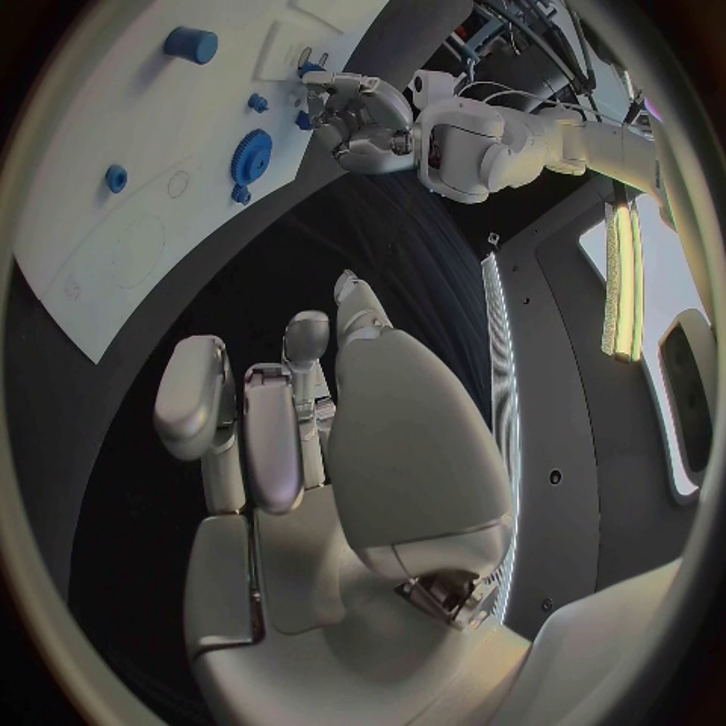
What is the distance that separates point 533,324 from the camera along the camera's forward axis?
146.9cm

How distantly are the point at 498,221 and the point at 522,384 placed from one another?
2172 millimetres

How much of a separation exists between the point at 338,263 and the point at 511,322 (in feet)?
6.166

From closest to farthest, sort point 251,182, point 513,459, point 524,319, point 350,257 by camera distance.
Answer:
point 251,182 → point 350,257 → point 513,459 → point 524,319

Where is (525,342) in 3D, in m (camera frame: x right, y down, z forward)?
(1.506, -0.138, 1.459)

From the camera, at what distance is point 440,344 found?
3.535 ft

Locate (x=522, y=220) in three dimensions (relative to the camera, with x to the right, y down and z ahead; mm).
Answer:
(2397, -1647, 2111)

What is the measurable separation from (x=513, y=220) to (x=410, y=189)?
1.852 meters

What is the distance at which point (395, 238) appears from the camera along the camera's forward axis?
3.616 feet

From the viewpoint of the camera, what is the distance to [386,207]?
1169 millimetres

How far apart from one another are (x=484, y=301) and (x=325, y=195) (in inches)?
80.91

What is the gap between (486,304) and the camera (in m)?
2.071

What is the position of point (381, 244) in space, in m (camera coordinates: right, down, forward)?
(0.127, -0.483, 0.979)

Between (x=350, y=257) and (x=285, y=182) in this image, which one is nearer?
(x=285, y=182)

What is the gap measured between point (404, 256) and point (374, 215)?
254mm

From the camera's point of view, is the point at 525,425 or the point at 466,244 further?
the point at 466,244

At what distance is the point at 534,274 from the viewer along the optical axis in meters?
1.687

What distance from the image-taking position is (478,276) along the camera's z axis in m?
2.290

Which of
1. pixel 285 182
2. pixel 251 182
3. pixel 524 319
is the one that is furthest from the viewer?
pixel 524 319

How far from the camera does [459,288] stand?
1.571 metres

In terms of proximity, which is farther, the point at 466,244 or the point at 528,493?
the point at 466,244

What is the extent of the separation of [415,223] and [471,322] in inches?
30.79

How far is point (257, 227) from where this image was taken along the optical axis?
0.339m
